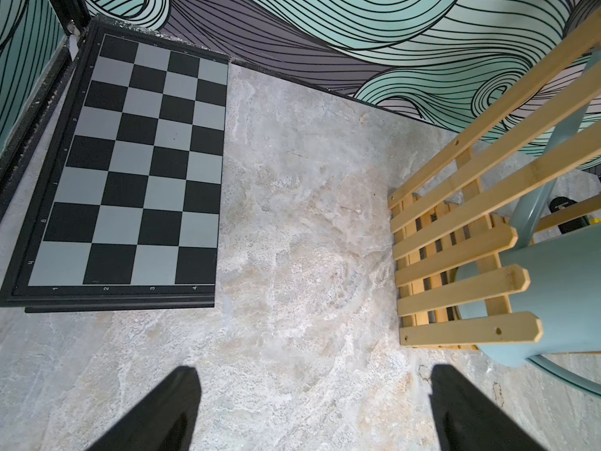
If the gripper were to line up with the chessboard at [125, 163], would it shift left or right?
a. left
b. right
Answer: a. left
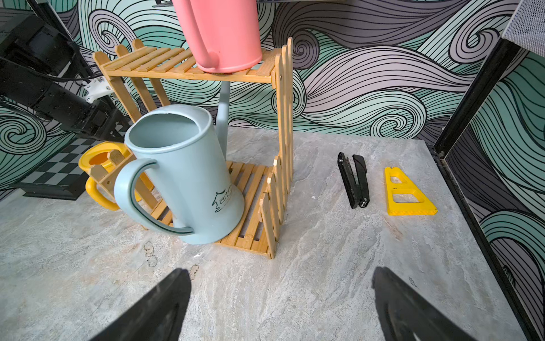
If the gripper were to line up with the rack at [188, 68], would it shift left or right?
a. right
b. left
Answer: b. left
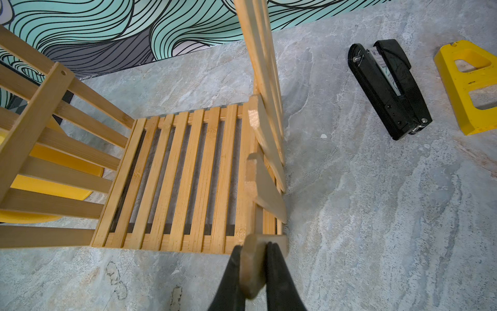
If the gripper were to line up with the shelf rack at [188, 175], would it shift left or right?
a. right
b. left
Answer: b. left
